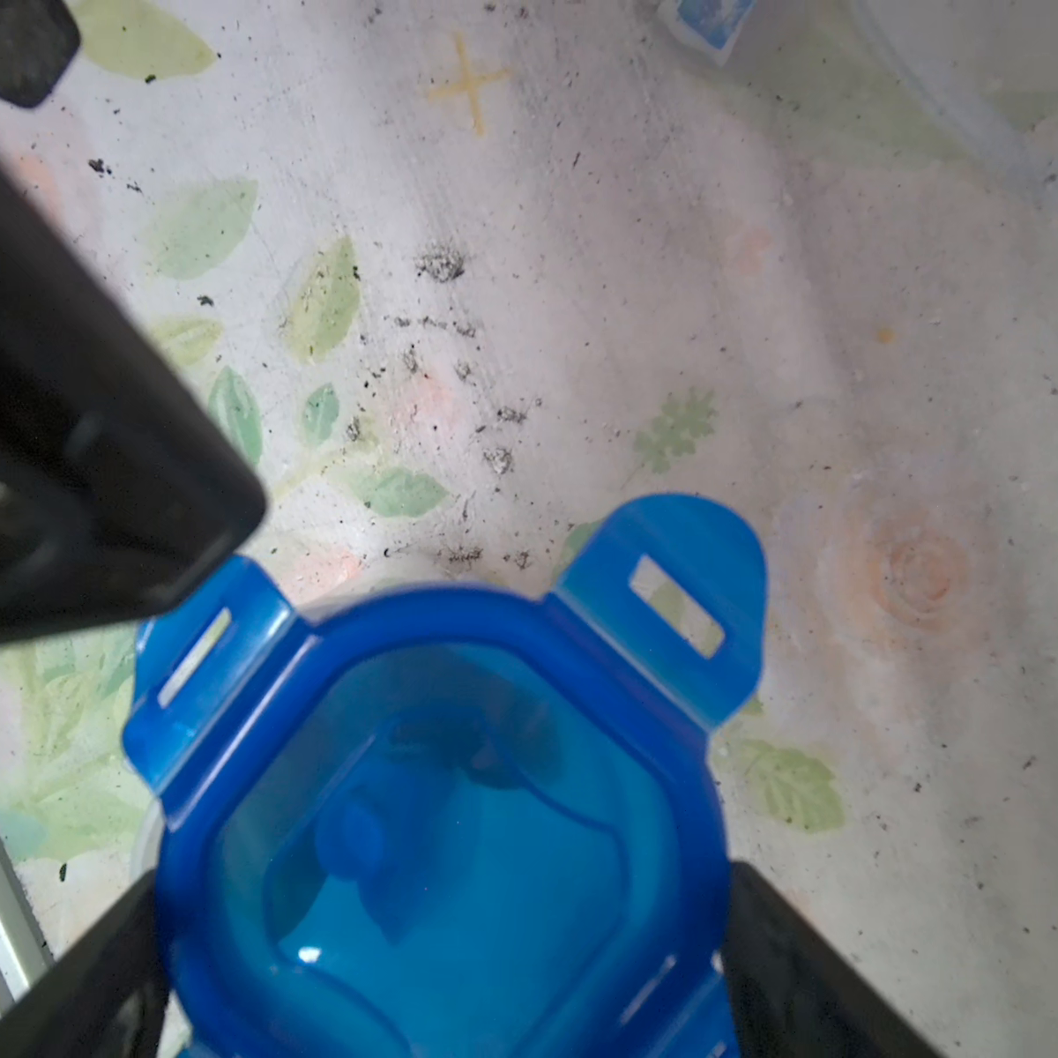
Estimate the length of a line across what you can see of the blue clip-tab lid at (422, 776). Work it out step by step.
Physical span ≈ 8.1 cm
Edge pixels: (142, 776), (711, 776)
Apparent span = 711 − 142 = 569 px
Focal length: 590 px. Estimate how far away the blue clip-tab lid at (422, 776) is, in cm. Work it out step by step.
Distance = focal length × physical span / apparent span = 590 × 8.1 / 569 = 8.4 cm
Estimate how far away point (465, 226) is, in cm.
21.9
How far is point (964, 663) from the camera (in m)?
0.24
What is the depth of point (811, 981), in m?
0.07
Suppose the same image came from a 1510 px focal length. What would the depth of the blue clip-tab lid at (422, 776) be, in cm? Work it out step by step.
Distance = focal length × physical span / apparent span = 1510 × 8.1 / 569 = 21.5 cm
